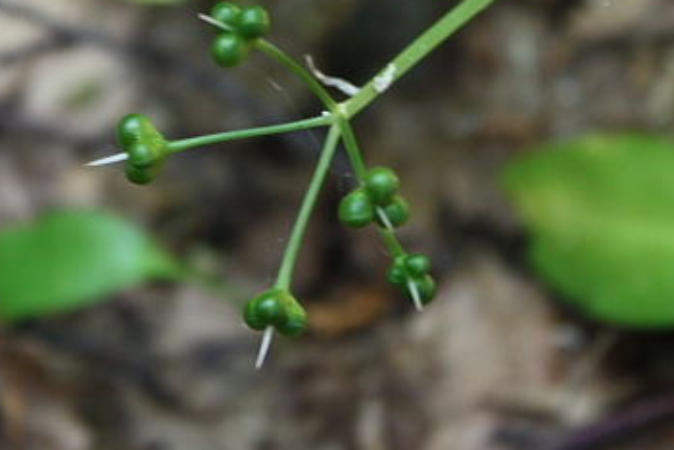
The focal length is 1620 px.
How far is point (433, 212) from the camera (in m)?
0.350
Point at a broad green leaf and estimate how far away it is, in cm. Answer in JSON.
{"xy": [644, 229], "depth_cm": 31.5}
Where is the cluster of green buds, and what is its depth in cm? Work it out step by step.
Position in the image: (352, 206)
Edges: (202, 18), (417, 306)
Size in the image = √((417 − 202)² + (306 − 18)²) = 359 px
Actual size ≈ 4.8 cm
Distance from the camera = focal length × actual size / size in the image = 1620 × 4.8 / 359 = 21.7 cm
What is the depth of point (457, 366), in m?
0.338
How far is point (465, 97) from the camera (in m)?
0.356
